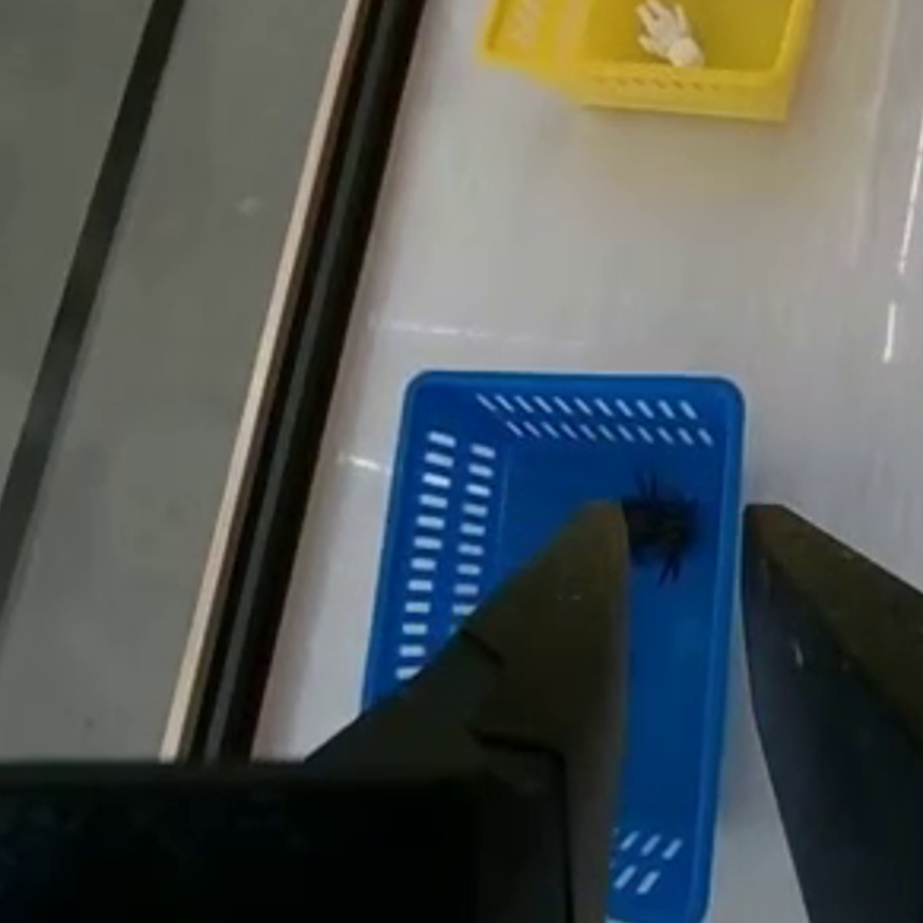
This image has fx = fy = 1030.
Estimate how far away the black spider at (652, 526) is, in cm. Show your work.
True span ≈ 2.7 cm
Endpoints: (622, 506), (688, 550)
Span in the image = √((688 − 622)² + (550 − 506)²) = 79 px
Depth = focal length × true span / span in the image = 1030 × 2.7 / 79 = 35.2 cm
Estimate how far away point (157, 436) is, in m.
1.557
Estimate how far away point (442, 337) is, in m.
0.408
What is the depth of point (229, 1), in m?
1.728
